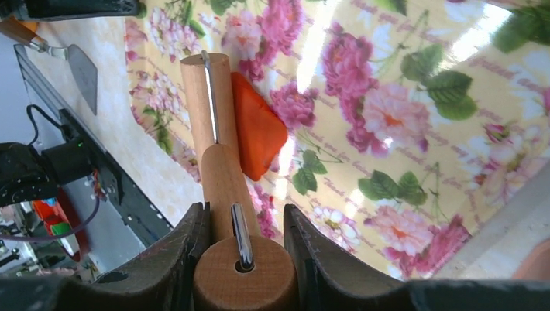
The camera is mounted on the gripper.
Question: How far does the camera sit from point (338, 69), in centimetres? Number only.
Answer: 17.7

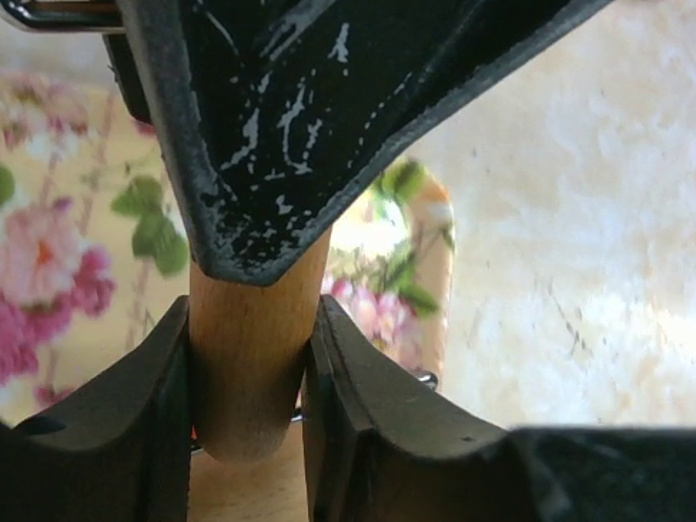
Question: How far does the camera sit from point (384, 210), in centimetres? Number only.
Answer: 24.1

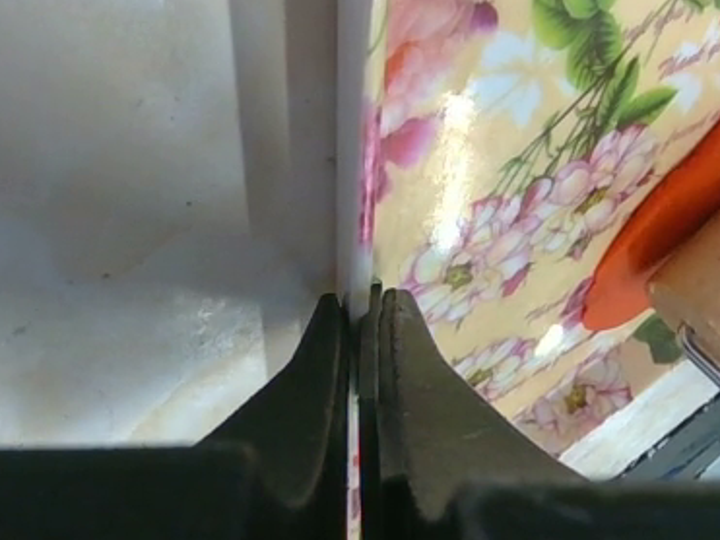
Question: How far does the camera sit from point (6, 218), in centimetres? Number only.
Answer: 10.0

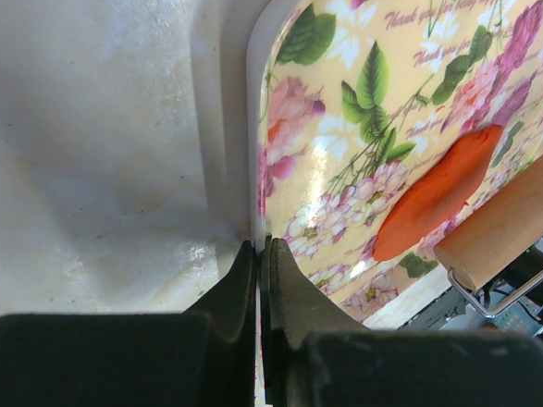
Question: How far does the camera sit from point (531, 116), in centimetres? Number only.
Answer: 26.0

